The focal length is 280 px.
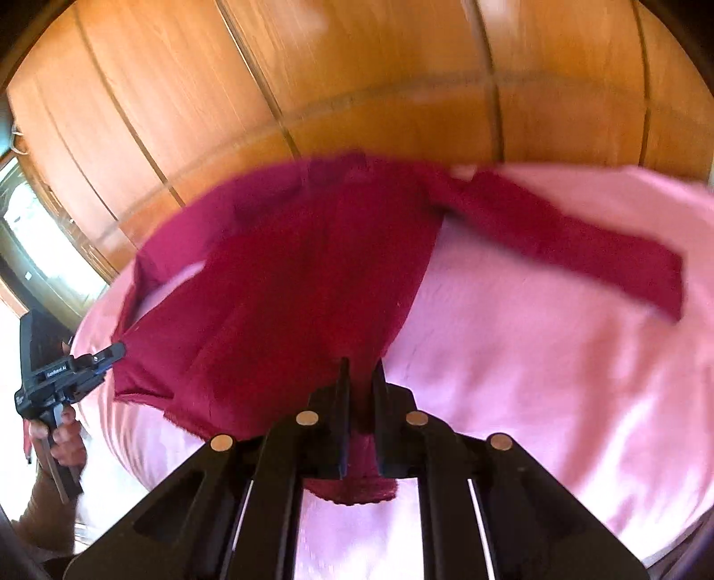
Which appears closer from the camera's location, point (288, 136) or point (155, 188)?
point (288, 136)

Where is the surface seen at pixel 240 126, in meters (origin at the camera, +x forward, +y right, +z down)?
(0.467, -0.248, -0.368)

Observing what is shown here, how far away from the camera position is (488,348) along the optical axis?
20.2 centimetres

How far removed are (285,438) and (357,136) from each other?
0.543 meters

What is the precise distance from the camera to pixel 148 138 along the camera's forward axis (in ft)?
1.548

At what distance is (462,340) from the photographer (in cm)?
21.3

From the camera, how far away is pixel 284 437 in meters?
0.067

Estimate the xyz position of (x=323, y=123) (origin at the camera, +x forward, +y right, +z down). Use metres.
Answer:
(0.459, -0.065, -0.343)

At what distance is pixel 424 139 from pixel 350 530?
58.6cm

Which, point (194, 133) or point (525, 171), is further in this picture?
point (194, 133)

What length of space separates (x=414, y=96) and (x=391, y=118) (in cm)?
6.5

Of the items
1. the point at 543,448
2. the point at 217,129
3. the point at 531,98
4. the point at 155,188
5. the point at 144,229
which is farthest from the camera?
the point at 144,229

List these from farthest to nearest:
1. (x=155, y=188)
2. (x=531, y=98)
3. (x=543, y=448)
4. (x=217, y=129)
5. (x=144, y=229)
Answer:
(x=144, y=229) > (x=155, y=188) > (x=217, y=129) > (x=531, y=98) > (x=543, y=448)

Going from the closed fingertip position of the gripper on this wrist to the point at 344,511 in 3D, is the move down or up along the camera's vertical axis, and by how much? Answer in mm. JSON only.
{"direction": "down", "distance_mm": 118}

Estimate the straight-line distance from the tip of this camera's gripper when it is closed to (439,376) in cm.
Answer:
9.8

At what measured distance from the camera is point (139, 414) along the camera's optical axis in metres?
0.266

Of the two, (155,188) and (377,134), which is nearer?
(377,134)

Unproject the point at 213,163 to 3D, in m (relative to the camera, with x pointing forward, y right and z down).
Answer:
(0.543, -0.343, -0.325)

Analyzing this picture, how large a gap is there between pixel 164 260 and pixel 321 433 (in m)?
0.539

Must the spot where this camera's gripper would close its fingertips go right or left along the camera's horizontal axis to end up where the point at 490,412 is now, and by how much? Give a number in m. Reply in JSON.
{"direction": "right", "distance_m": 0.096}

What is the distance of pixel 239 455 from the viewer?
0.206ft

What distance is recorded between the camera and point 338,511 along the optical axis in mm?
158

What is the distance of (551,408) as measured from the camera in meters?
0.155

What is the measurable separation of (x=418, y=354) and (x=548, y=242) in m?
0.176

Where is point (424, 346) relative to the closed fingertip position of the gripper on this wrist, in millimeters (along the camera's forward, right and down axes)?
(91, 54, 2)

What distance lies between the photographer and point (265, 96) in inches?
16.31

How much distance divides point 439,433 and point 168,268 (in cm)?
56.4
